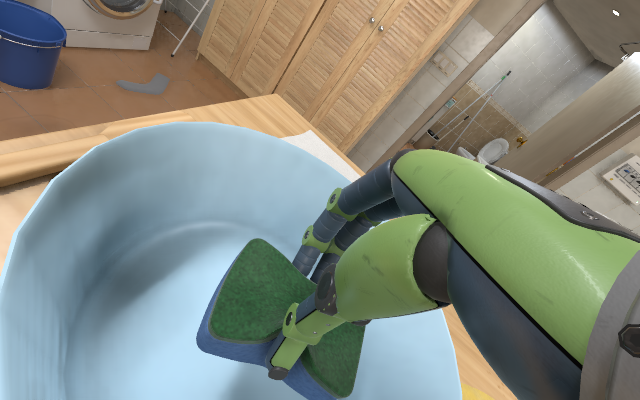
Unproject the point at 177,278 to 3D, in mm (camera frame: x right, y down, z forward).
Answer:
(-131, 72, 271)

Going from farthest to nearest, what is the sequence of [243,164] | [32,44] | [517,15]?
[517,15] > [32,44] > [243,164]

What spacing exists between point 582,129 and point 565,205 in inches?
114.61

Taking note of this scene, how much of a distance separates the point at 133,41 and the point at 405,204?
7.884 feet

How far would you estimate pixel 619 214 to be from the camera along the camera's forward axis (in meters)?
2.03

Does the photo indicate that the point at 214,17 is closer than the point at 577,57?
Yes

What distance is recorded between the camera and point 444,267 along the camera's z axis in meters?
0.07

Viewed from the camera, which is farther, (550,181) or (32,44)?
(550,181)

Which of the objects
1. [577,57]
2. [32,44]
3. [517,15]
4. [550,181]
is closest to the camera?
[32,44]

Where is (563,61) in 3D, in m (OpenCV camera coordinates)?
(3.293, -1.873, 3.980)

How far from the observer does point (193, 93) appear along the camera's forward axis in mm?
2040

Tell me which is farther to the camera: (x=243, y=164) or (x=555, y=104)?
(x=555, y=104)

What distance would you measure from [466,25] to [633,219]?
1.75 meters

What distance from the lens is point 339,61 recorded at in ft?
6.38

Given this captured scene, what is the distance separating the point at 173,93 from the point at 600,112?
3030mm

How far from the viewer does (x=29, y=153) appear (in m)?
0.26

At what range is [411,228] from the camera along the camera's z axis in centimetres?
8.2

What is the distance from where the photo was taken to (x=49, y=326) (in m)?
0.16

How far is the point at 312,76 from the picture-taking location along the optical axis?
205.8 centimetres

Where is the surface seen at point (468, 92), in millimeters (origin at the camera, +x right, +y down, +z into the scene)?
(2119, -1534, 4200)

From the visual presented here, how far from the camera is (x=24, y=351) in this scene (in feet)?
0.40

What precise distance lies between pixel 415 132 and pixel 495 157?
2.81 m

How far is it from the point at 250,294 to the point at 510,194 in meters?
0.14
